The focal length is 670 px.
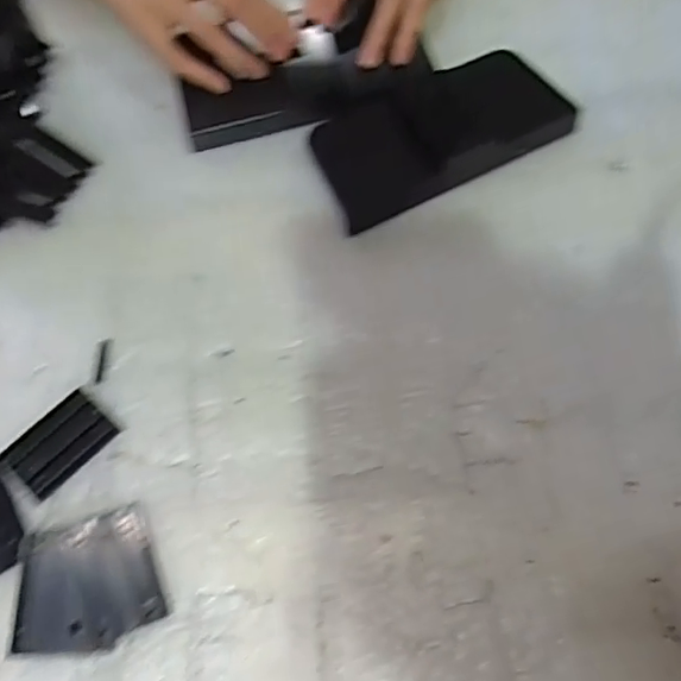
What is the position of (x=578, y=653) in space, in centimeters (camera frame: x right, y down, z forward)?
(10.8, 14.2, 29.5)

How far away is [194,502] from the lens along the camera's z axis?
332mm

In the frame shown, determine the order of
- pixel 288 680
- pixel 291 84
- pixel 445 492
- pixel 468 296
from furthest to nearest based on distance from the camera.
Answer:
pixel 291 84 > pixel 468 296 > pixel 445 492 > pixel 288 680

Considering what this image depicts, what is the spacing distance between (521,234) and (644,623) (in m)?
0.22

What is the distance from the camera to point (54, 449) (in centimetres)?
34.5

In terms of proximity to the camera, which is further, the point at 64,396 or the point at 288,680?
the point at 64,396

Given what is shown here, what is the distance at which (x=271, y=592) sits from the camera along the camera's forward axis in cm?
31.1

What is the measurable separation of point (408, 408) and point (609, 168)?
0.21 m

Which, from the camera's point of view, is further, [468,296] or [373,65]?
[373,65]

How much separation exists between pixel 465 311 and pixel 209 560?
0.627 feet

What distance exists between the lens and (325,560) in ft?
1.04

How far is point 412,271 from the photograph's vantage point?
389 mm

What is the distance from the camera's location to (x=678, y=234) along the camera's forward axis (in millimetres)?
391

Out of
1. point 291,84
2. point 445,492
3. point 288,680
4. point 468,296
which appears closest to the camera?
point 288,680

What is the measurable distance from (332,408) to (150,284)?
134mm

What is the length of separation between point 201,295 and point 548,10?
12.77 inches

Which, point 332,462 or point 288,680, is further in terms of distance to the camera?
point 332,462

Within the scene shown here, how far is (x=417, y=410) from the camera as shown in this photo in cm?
35.0

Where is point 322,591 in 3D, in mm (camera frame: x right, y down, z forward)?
(-8, 120, 311)

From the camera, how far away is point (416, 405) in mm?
351

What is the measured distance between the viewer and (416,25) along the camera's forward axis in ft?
1.44

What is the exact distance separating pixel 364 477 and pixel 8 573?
177mm

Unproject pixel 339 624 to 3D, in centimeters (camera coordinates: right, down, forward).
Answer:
(-0.1, 13.3, 30.5)
